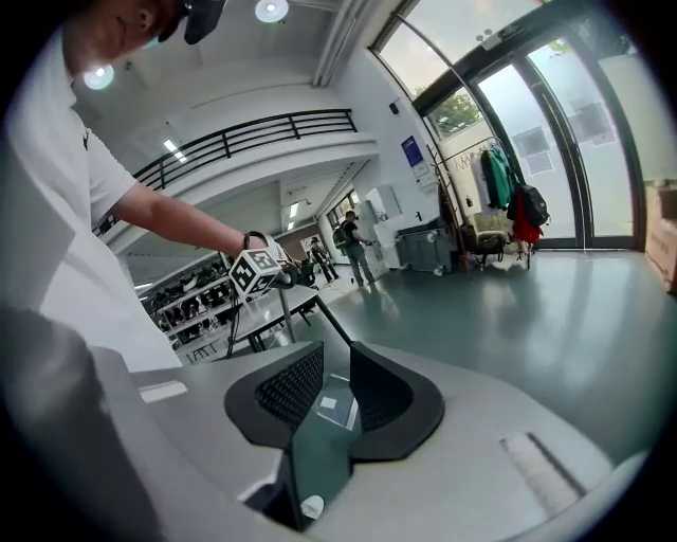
Is the surface at (273, 162) in excess of 150 centimetres from the lens? yes
Say the depth of the surface at (217, 264). [centimetres] Number only. 228
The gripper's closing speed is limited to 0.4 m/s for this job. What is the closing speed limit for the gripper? The gripper's closing speed is limited to 0.4 m/s.
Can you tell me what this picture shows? A fisheye view past two black gripper fingers shows a person in a white T-shirt holding a device with a black-and-white patterned cube, inside a large room with a shiny green floor, glass doors and other people in the background.
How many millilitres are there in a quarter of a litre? 250 millilitres
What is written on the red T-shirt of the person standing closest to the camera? The T-shirt is white, not red.
Which object, the spot @ (332, 402) or the surface at (225, 137), has more distance to the camera? surface at (225, 137)
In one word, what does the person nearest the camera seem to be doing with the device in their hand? Holding
